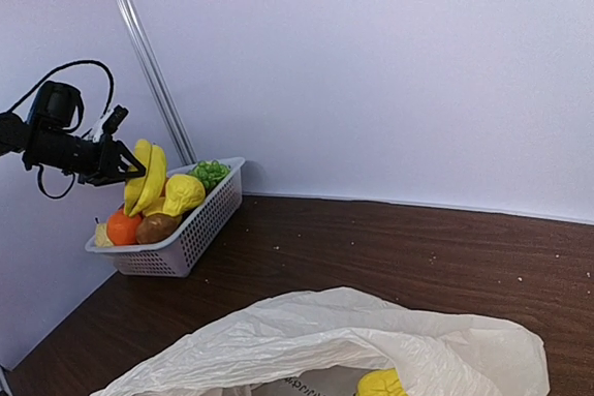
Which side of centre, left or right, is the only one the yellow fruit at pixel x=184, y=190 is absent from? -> right
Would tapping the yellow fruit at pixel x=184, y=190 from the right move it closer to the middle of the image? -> no
